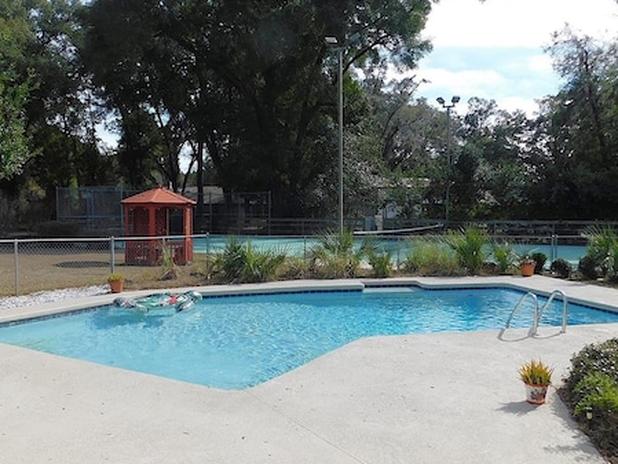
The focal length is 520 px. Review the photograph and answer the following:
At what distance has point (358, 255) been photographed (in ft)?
48.3

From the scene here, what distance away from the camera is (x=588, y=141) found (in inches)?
1301

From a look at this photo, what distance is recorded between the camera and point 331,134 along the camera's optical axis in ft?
98.9

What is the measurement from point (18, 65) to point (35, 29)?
4476 mm

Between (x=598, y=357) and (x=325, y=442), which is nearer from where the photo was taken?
(x=325, y=442)

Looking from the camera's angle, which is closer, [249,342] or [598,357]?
[598,357]

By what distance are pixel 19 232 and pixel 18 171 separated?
63.0 ft

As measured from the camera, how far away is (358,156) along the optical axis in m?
30.5

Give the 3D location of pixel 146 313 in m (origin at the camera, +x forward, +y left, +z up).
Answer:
(10.65, 3.37, -1.68)

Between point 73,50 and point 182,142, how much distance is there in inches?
391

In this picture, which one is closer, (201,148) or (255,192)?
(255,192)

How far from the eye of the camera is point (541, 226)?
25.7 m

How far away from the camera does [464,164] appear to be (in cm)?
3071

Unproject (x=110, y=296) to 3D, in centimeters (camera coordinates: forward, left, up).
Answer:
(1104, 429, -140)

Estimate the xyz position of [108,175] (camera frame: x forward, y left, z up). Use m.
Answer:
(41.20, 16.26, 4.57)

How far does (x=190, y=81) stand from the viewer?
33.1 metres

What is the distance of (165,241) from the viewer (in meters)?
15.7

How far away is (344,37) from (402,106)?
68.2 ft

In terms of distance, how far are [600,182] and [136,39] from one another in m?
25.0

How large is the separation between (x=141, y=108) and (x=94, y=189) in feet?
39.5

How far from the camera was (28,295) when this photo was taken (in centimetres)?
1119

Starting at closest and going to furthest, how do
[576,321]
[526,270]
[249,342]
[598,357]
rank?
[598,357] → [249,342] → [576,321] → [526,270]

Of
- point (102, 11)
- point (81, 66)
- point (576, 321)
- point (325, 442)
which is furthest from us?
point (81, 66)
